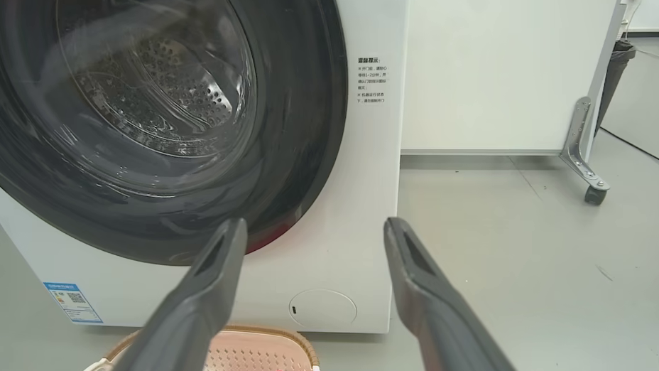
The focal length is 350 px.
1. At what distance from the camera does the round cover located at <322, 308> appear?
~0.541 metres
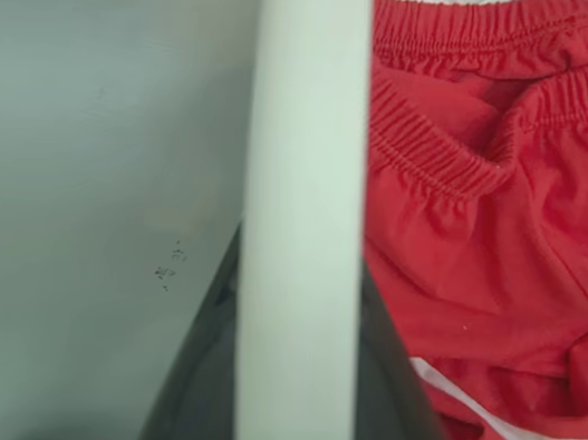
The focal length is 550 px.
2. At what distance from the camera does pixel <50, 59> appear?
~0.332 metres
